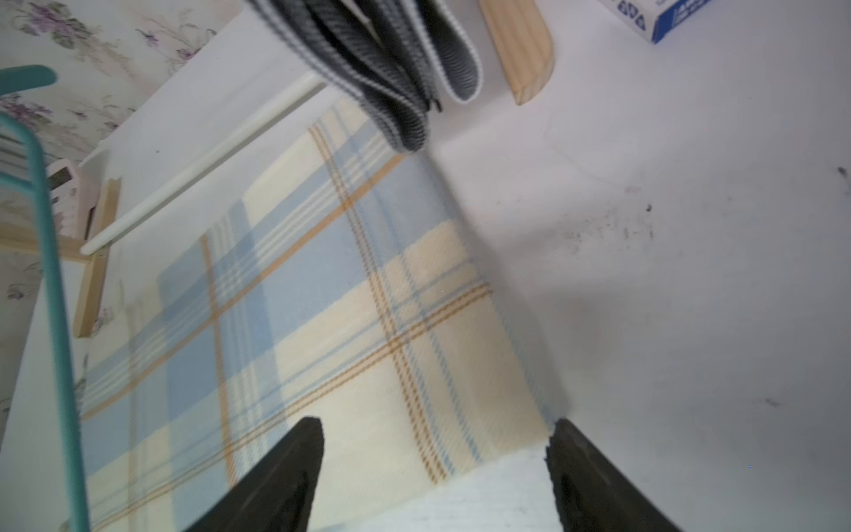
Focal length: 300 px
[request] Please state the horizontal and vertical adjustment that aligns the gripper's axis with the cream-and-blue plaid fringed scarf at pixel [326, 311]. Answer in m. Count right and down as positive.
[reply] [-0.069, 0.026]
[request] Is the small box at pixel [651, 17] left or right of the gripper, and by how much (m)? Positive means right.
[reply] 0.114
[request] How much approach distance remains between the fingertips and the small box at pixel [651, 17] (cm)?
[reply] 13.0
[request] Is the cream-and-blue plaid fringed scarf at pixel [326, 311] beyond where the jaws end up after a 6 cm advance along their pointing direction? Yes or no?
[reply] yes
